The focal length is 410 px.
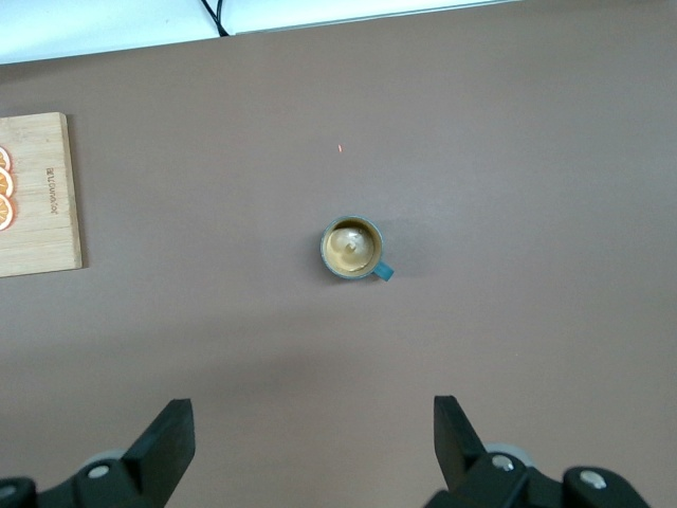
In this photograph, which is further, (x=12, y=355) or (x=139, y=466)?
(x=12, y=355)

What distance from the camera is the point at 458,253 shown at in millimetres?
629

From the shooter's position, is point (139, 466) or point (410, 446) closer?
point (139, 466)

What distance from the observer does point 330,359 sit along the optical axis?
2.080ft

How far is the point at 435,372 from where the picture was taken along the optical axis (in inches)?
24.89

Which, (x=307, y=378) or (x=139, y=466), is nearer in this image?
(x=139, y=466)

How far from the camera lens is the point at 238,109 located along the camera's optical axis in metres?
0.631

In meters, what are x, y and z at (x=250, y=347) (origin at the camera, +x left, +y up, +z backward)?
(0.141, -0.143, -0.635)

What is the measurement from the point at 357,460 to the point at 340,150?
48.2 centimetres

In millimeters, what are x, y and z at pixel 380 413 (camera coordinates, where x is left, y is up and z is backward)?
(-61, -245, -634)

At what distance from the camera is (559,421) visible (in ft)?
2.069

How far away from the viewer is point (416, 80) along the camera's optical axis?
2.056 ft

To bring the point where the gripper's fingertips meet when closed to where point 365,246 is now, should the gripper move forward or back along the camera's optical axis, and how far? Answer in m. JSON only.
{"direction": "forward", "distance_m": 0.461}

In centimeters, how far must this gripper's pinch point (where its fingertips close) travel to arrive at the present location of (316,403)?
50.2

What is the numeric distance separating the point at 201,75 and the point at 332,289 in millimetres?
389

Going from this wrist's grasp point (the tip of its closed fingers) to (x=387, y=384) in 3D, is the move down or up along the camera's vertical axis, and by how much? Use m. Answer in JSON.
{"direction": "down", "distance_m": 0.140}

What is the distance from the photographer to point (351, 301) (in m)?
0.633

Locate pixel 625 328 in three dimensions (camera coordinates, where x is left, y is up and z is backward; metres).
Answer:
(-0.440, -0.113, -0.628)

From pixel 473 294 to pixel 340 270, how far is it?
0.210 m

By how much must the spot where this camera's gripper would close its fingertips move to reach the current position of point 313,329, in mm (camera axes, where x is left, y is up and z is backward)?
(32, -55, -470)

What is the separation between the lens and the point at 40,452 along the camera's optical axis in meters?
0.641

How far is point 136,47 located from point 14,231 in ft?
1.113

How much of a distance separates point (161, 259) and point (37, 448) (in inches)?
14.12

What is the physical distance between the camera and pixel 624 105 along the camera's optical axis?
623mm

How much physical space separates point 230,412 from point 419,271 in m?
0.367
